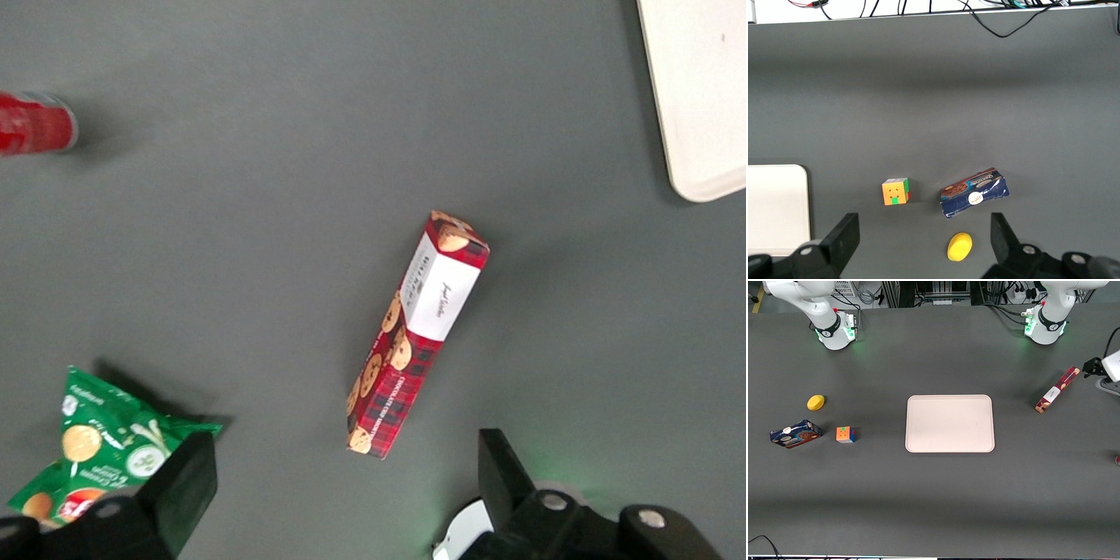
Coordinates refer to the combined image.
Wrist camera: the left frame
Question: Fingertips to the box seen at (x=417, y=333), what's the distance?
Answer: Approx. 232 millimetres.

